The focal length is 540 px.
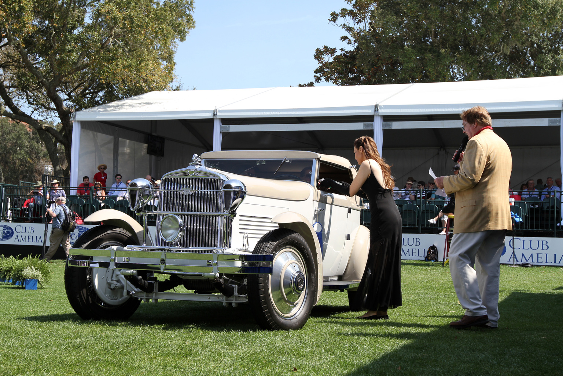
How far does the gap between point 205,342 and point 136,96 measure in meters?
16.6

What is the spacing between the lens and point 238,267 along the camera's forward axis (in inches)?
172

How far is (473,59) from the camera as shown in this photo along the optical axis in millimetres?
23406

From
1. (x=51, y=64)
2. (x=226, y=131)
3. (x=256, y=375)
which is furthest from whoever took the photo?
(x=51, y=64)

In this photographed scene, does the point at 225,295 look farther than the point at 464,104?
No

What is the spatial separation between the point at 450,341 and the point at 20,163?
54.3 m

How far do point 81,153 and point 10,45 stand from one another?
20.2 ft

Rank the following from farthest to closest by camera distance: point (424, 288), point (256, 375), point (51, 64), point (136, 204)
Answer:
point (51, 64)
point (424, 288)
point (136, 204)
point (256, 375)

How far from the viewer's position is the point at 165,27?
18.5 meters

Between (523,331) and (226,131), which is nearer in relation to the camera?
(523,331)

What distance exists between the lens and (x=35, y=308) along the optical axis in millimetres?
6090

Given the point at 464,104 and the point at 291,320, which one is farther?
the point at 464,104

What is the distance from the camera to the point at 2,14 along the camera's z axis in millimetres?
15859

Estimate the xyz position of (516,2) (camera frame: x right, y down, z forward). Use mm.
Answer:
(9580, -7546, 21875)

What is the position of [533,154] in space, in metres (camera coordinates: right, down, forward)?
(8.92, -1.17, 18.95)

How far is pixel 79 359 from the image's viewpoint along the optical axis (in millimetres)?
3477

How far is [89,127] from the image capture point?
16.9 meters

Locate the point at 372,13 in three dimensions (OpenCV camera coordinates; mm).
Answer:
(4452, -8519, 26203)

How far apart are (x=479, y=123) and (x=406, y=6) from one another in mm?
20552

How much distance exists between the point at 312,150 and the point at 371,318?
50.1 ft

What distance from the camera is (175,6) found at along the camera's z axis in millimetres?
20781

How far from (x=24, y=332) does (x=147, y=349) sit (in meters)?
1.28

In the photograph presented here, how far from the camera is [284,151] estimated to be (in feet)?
19.6
